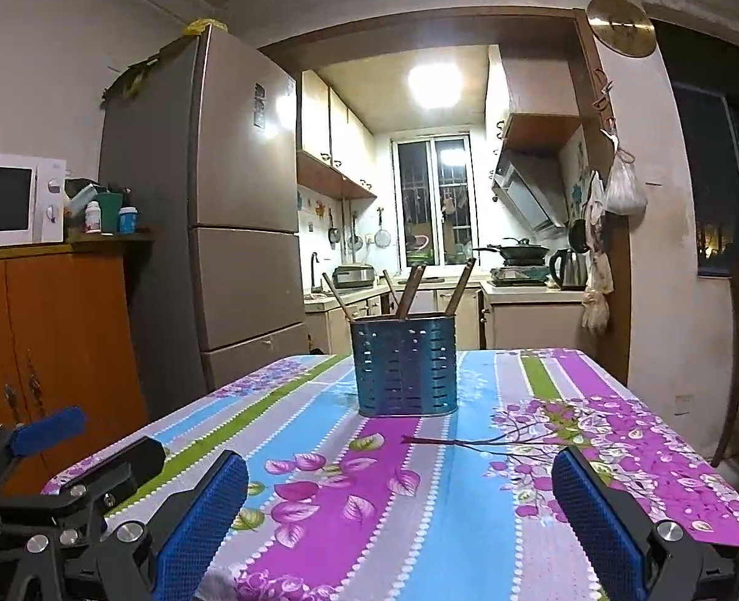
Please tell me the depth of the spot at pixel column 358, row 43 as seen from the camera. 1572 millimetres
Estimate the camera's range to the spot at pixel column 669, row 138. 1147 millimetres
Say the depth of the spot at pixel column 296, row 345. 1430 millimetres
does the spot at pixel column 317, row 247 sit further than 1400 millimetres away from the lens yes
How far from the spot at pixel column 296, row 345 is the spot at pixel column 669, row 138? 1805 millimetres
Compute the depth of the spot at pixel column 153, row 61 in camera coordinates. 1011 millimetres
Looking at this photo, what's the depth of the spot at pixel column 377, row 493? 331 millimetres
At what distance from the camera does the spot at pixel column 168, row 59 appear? 998 millimetres
